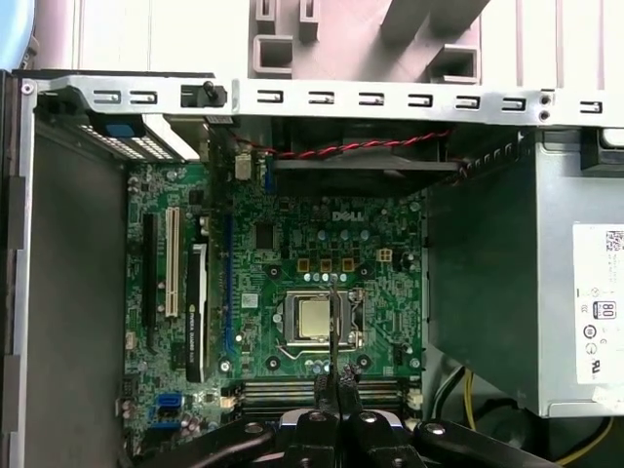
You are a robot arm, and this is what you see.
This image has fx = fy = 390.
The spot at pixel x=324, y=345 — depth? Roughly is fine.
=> Approx. 32 cm.
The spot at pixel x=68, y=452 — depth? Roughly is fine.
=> Approx. 24 cm.
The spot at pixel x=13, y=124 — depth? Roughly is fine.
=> Approx. 16 cm.
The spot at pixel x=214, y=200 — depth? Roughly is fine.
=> Approx. 25 cm.
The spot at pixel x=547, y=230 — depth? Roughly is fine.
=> Approx. 19 cm.
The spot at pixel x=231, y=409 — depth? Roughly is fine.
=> Approx. 30 cm.
